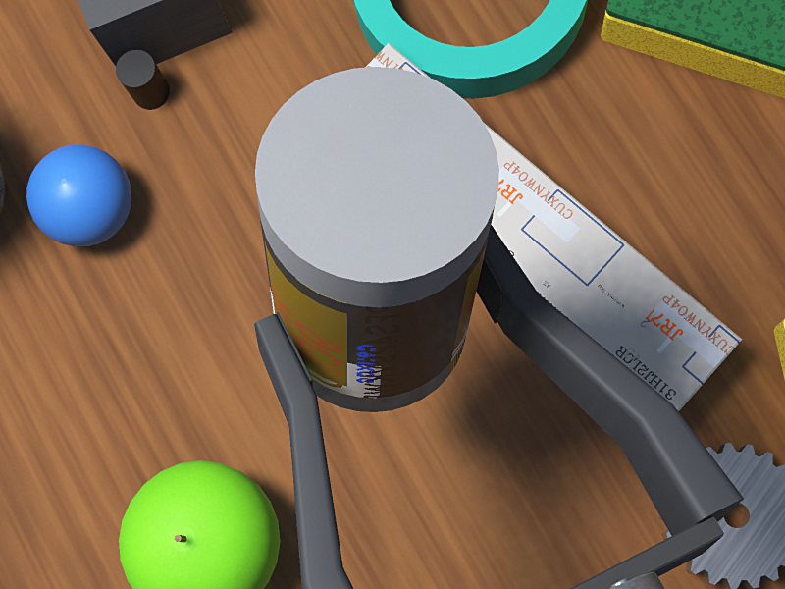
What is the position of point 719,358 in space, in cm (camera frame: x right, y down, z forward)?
(12.6, 2.5, 50.7)

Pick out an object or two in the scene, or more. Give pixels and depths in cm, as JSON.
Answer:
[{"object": "cap", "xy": [142, 80], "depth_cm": 55.4}, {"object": "ball", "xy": [78, 195], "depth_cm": 53.1}]

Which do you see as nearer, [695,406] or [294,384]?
[294,384]

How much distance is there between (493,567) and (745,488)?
0.105 m

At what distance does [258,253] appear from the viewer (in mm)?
564

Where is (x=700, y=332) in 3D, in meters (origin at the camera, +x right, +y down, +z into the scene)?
(0.119, 0.015, 0.510)

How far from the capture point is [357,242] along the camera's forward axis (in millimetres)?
312

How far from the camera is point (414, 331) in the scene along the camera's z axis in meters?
0.342

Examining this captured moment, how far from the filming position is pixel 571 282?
51.7cm

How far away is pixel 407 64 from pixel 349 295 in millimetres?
243

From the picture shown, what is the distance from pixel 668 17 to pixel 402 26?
0.110 meters

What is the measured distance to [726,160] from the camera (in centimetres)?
55.9

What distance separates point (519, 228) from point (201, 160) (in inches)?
5.79

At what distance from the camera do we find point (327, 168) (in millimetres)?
320

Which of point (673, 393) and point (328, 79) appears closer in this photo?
point (328, 79)

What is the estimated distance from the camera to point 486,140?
324mm

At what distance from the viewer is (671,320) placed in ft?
1.679
